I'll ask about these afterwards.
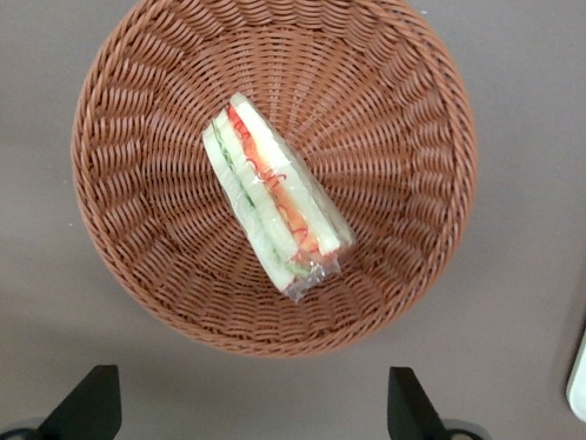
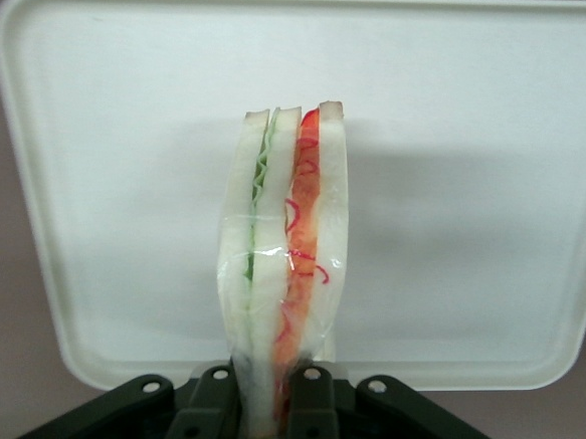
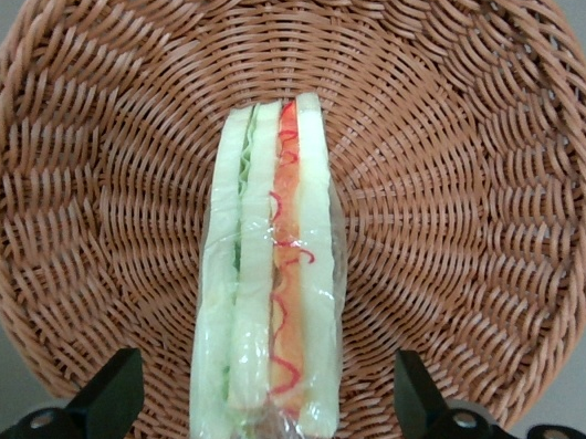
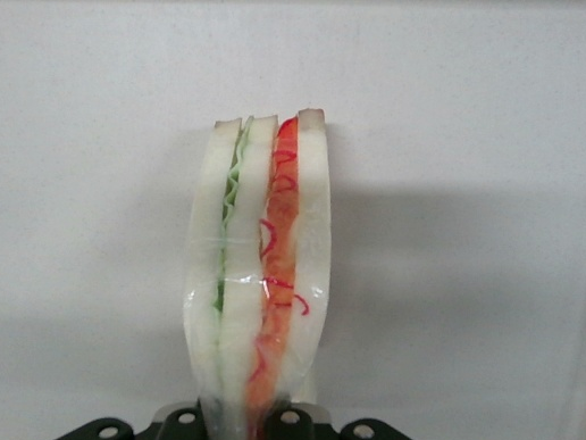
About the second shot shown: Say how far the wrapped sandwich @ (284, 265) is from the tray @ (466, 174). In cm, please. 16.5 cm
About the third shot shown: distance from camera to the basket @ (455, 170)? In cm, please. 22.2 cm
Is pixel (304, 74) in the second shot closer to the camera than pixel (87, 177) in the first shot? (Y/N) Y
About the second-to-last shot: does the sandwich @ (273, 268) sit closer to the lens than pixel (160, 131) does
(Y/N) Y
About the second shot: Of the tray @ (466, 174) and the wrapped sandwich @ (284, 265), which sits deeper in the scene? the tray
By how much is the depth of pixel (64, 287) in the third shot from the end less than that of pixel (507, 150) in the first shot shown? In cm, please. 9.1 cm
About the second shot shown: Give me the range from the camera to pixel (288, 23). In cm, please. 22.1 cm
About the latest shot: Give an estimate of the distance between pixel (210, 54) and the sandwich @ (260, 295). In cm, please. 12.4 cm
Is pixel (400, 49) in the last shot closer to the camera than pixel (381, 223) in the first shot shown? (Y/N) Y
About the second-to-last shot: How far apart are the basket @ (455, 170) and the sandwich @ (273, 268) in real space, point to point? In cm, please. 12.3 cm
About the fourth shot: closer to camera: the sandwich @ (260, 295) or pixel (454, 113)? the sandwich @ (260, 295)
